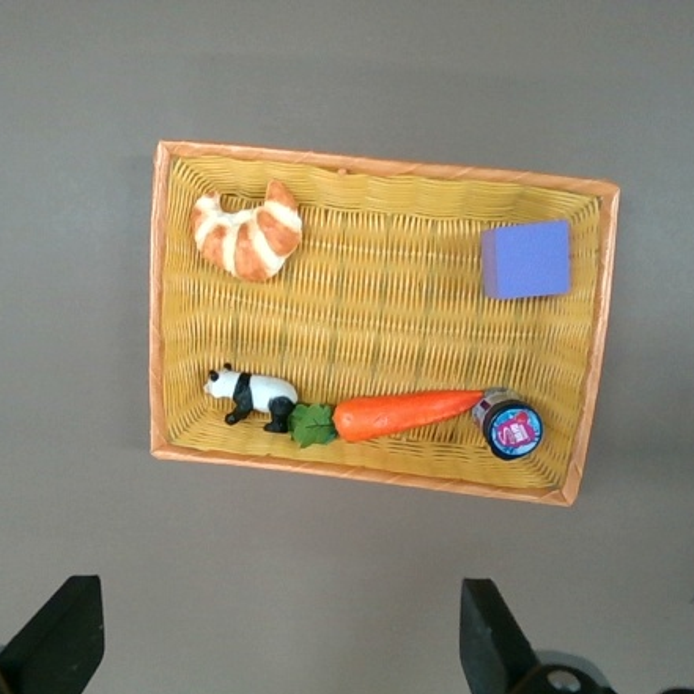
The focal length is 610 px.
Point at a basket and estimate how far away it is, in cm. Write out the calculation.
Location: (375, 310)
Edges: (152, 299), (603, 344)
Apparent size = sqrt((603 - 152)^2 + (344 - 299)^2) = 453 px
Actual size ≈ 40.1 cm
Depth = focal length * actual size / apparent size = 610 * 40.1 / 453 = 54.0 cm
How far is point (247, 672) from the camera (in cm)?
67.4
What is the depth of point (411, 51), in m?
0.56
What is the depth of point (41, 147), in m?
0.60
